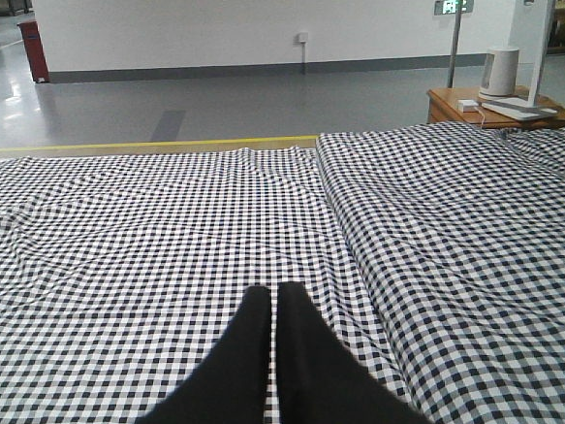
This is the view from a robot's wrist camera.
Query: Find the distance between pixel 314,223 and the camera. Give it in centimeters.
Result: approximately 106.3 centimeters
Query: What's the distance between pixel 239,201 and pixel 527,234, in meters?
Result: approximately 0.623 meters
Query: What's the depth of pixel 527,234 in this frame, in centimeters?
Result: approximately 83.2 centimeters
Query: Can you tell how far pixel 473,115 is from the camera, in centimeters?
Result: approximately 166.9 centimeters
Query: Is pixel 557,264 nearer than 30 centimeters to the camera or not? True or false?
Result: false
